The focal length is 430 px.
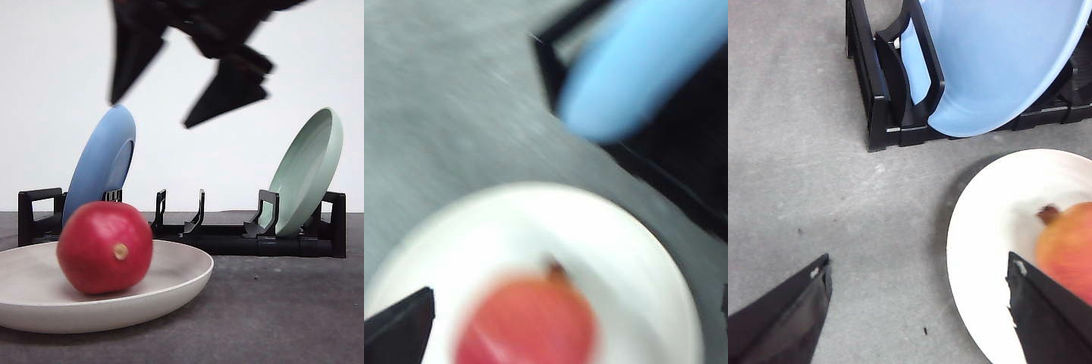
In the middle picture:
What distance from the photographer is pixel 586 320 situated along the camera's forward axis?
0.779ft

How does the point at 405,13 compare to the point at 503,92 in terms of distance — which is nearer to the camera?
the point at 503,92

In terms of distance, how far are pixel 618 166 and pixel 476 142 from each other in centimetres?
11.6

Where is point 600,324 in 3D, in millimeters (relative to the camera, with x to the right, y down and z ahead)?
(35, 90, 266)

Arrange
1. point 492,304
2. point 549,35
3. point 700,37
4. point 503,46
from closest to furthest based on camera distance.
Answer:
point 700,37 → point 492,304 → point 549,35 → point 503,46

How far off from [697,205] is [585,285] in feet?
0.295

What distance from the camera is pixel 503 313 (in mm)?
237

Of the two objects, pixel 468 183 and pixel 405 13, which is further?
pixel 405 13

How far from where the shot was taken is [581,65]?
18.1cm

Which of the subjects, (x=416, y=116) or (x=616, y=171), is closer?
(x=616, y=171)

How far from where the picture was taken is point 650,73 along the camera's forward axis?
17.4cm

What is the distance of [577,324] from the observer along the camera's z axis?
23.2 centimetres

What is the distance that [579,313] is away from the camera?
23.7 centimetres

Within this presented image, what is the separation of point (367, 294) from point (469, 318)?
4.06 inches

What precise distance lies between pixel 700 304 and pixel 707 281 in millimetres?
16

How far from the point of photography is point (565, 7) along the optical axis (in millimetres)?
403

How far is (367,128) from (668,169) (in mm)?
254

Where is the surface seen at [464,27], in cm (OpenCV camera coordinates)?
(-7.6, -14.5, 41.5)

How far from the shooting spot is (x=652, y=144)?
294mm

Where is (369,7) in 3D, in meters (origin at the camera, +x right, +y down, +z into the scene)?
(-0.177, -0.175, 0.454)

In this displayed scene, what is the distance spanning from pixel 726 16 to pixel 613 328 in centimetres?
18.8

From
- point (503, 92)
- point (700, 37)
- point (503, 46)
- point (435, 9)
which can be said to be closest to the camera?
point (700, 37)

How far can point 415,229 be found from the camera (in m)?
0.323
